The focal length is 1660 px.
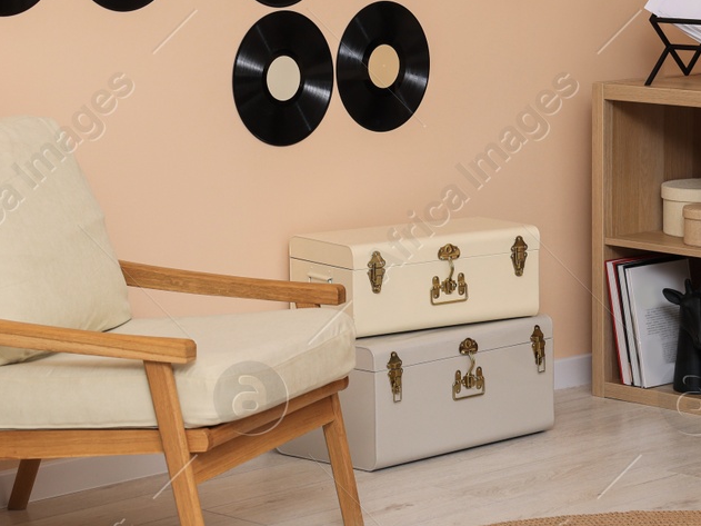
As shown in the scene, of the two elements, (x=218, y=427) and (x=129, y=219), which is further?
(x=129, y=219)

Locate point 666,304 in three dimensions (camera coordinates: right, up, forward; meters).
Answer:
(0.89, -0.12, 4.66)

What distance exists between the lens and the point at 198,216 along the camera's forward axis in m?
4.05

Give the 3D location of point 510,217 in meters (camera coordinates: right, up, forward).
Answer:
(0.45, 0.13, 4.67)

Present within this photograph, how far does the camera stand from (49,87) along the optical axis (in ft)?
12.4

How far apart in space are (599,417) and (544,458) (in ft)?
1.52

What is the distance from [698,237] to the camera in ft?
14.7

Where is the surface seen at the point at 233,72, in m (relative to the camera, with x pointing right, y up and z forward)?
(-0.28, 0.46, 4.05)

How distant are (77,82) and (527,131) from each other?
1.43 m

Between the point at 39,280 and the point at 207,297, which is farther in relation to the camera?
the point at 207,297

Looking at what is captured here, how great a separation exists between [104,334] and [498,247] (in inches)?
58.1

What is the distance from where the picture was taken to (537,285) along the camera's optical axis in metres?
4.26

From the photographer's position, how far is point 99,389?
304cm

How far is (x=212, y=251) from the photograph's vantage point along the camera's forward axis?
4091 mm

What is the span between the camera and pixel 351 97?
4.29 m

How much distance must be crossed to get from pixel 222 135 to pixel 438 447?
0.92 m

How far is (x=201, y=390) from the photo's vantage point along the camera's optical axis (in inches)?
118

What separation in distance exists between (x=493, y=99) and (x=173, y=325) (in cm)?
150

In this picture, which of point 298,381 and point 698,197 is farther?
point 698,197

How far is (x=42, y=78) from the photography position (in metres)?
3.77

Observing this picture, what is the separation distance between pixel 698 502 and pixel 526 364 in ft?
2.26
